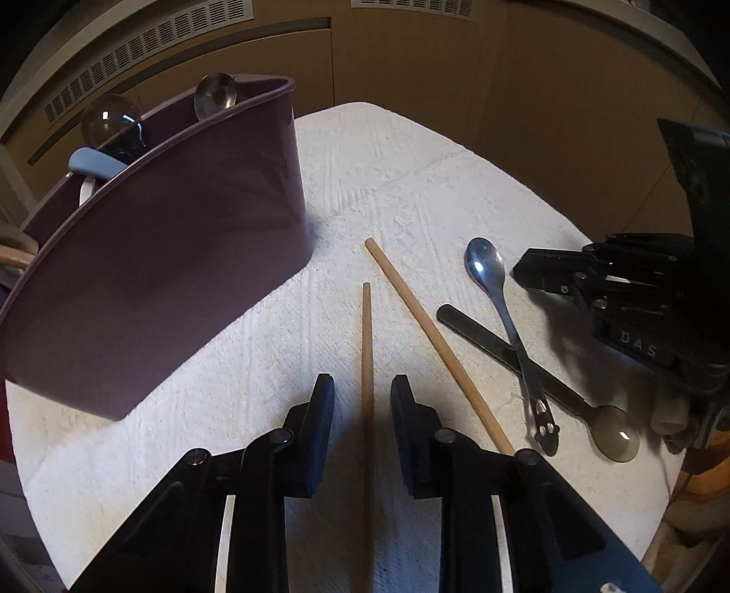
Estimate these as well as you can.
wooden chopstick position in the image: <366, 346>
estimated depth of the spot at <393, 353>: 0.14 m
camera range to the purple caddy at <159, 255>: 0.09 m
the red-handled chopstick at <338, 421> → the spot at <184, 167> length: no red-handled chopstick in this image
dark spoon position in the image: <483, 337>
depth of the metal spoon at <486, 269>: 0.16 m
